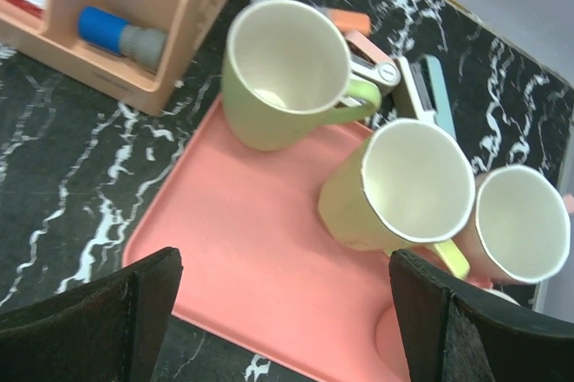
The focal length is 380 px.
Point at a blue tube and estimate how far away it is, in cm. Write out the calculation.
Pixel: (101, 26)
Edge pixels: (78, 19), (120, 36)
Size in the image = √((120 − 78)² + (36 − 19)²) = 45 px
Real size ≈ 3.2 cm
Distance from the camera = focal length × real size ÷ size in the image = 380 × 3.2 ÷ 45 = 27.0 cm
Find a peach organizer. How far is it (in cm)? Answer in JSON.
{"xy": [42, 38], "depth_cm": 25.6}
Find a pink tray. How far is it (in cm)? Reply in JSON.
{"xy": [287, 294], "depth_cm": 31.1}
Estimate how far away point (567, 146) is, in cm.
45.8
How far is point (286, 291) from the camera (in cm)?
31.1
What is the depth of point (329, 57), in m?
0.264
